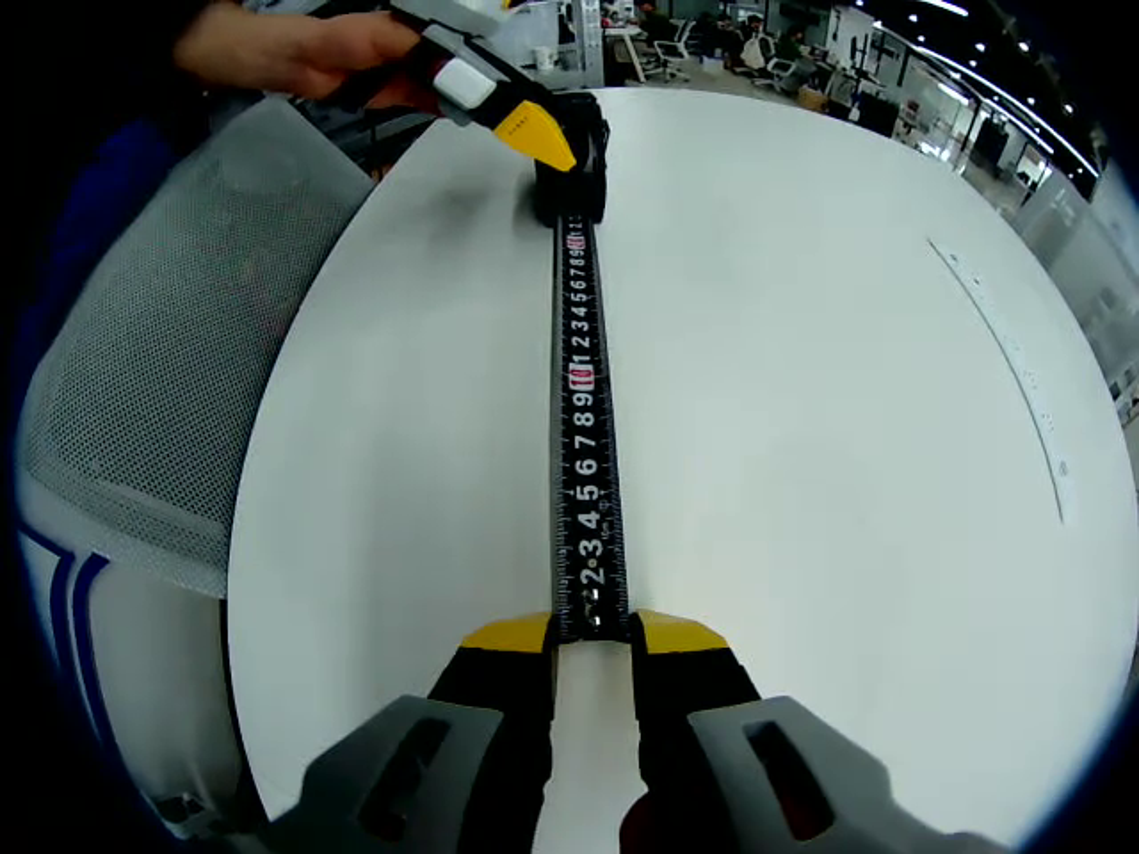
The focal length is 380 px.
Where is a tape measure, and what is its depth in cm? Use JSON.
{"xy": [591, 591], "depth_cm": 11.4}
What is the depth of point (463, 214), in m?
0.247
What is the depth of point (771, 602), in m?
0.126
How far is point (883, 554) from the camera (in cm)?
12.6
